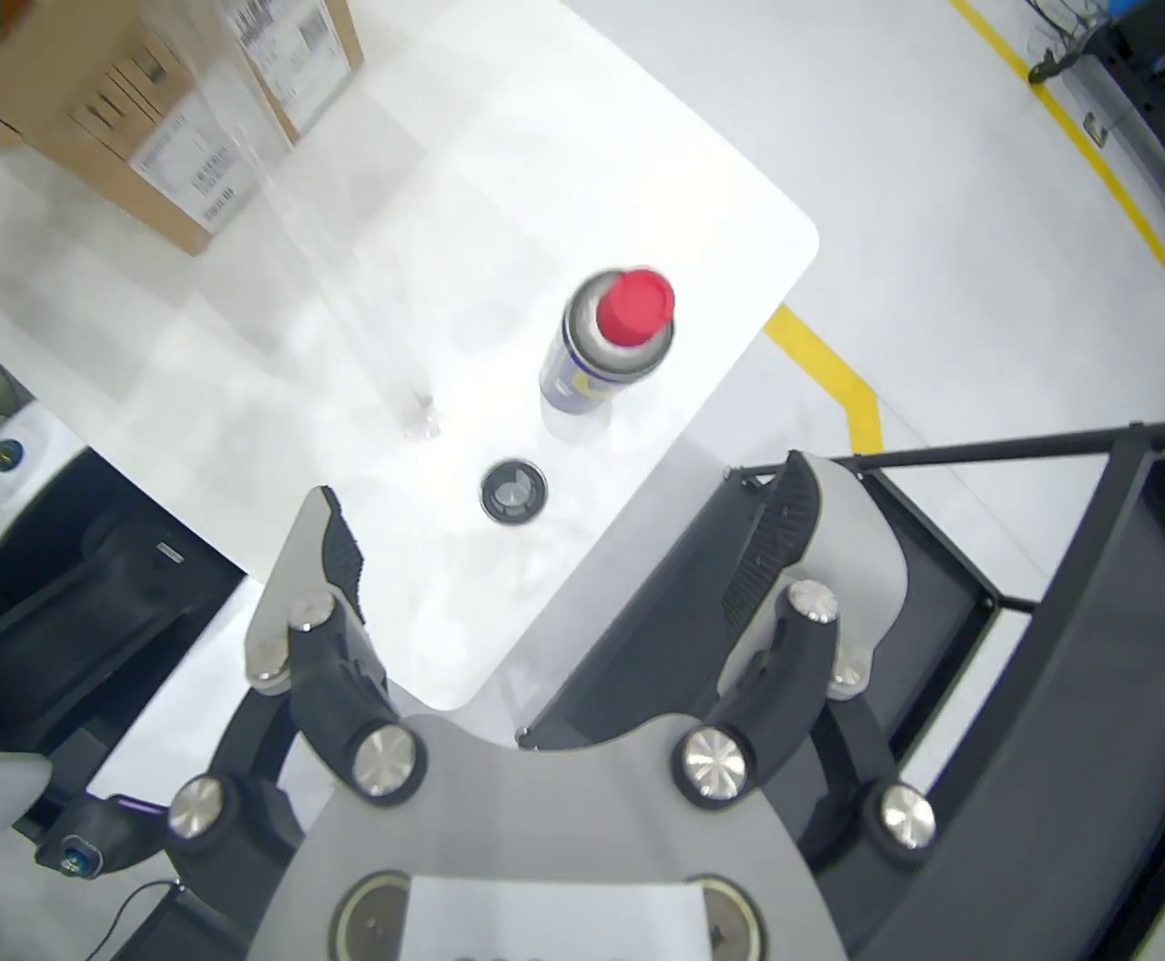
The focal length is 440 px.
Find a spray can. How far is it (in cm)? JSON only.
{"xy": [609, 343], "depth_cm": 23.5}
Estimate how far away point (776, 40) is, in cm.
115.6
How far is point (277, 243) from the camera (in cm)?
37.0
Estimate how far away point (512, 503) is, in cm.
37.5
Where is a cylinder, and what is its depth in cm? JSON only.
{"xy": [512, 492], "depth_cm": 37.7}
